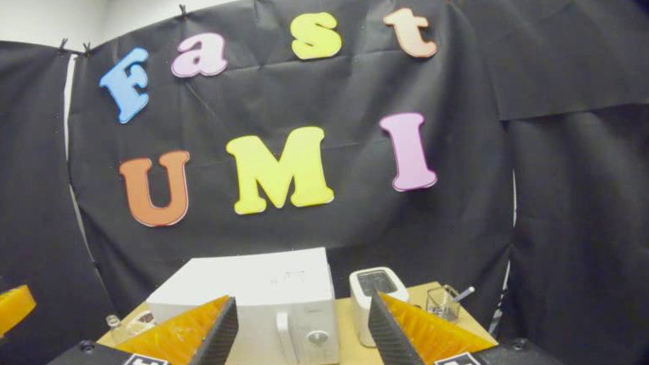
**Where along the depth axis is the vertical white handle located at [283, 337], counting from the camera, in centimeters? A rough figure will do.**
It's about 44 centimeters away.

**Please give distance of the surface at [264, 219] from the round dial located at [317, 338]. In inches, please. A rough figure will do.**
I'd say 23 inches.

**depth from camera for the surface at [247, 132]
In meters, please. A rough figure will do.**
I'd say 0.96 meters.

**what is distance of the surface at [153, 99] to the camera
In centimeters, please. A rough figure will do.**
86 centimeters from the camera.

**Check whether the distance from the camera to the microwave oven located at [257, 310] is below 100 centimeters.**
yes

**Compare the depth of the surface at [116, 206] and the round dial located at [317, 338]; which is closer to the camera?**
The round dial located at [317, 338].

